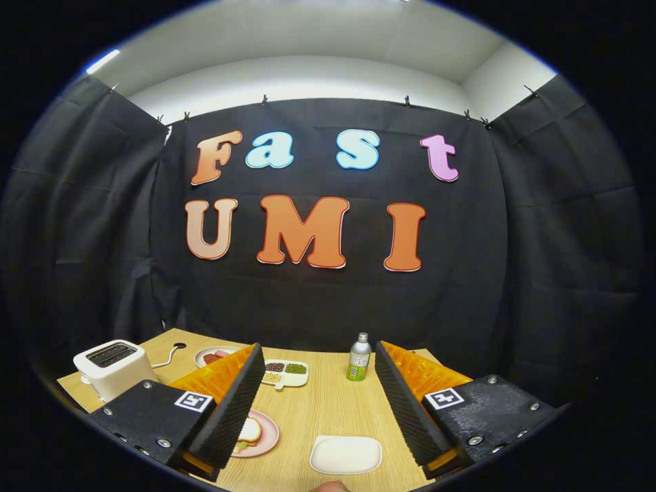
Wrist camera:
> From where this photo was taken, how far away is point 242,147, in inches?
Close to 40.2 in.
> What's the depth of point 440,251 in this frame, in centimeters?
Point 440,251 sits about 91.2 cm away.
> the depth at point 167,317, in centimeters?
The camera is 93.8 cm from point 167,317.
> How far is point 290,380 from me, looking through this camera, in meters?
Roughly 0.544 m.
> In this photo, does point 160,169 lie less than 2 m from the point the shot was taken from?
yes
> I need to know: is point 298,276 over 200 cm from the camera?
no
